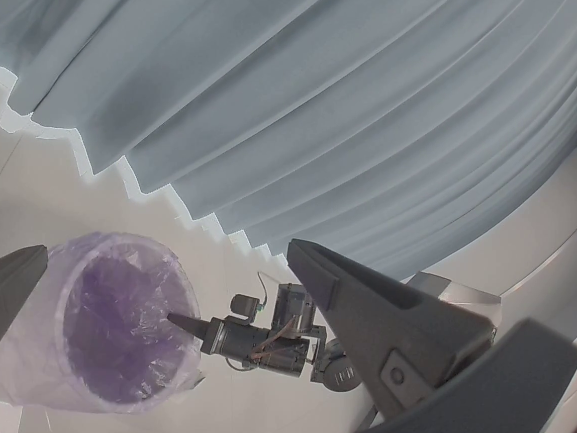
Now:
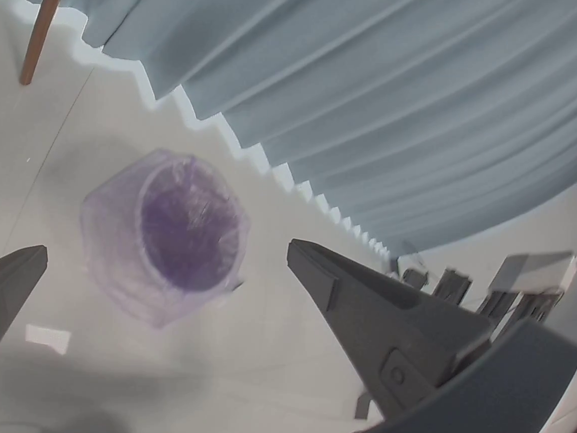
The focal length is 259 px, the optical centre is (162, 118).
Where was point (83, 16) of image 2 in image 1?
[13, 76]
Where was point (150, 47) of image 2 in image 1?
[87, 112]
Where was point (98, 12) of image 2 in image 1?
[27, 73]
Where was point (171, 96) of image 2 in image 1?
[112, 167]
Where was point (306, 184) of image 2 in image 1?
[264, 247]
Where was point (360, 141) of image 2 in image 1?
[319, 198]
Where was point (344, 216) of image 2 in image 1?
hidden
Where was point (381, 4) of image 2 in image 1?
[342, 62]
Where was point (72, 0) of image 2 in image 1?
out of view
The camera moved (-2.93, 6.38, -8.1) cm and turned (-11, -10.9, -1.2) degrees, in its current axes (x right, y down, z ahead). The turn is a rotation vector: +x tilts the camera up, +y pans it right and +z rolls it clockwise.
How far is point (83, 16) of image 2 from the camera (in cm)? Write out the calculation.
In image 1: (13, 76)
Lens distortion: too large to triangulate
Depth by eye ~ 73.1 cm
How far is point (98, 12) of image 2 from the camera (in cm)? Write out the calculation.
In image 1: (27, 73)
Lens distortion: too large to triangulate
Depth by eye ~ 61.5 cm
